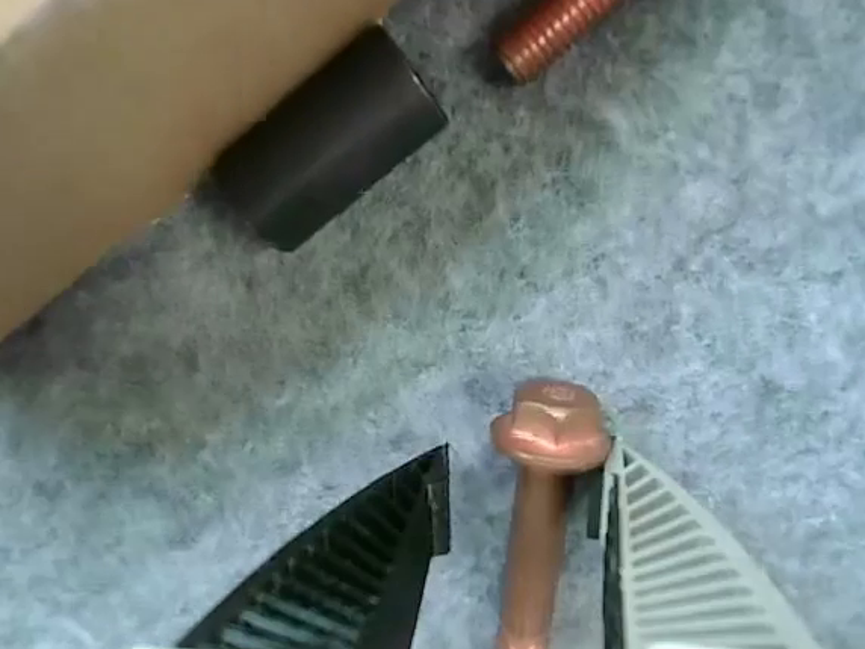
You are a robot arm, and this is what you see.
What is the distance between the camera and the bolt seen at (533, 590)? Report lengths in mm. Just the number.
124
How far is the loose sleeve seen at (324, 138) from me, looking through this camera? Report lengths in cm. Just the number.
10.0
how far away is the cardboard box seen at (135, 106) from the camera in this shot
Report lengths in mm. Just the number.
78
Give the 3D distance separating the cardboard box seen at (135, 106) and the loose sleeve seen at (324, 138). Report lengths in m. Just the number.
0.028
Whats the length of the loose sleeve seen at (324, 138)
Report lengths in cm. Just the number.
3.4
